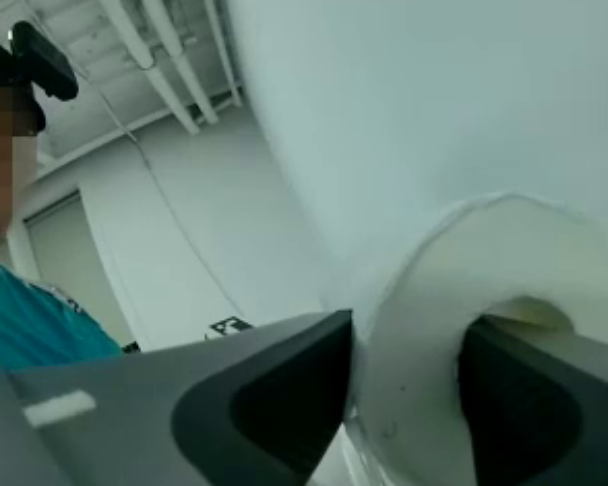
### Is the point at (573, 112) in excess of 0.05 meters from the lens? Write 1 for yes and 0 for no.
1

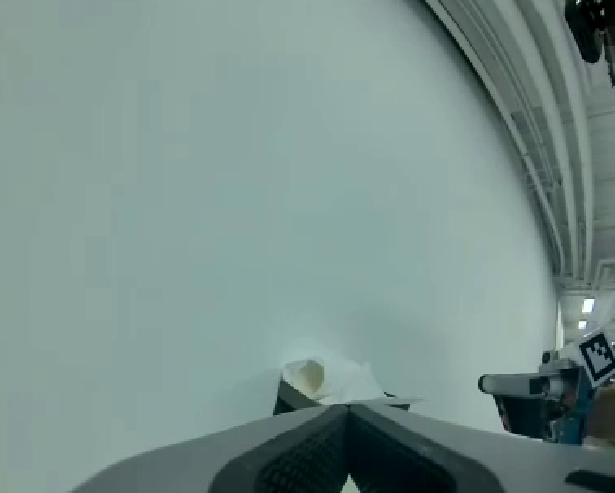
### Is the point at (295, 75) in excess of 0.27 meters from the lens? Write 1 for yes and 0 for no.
1

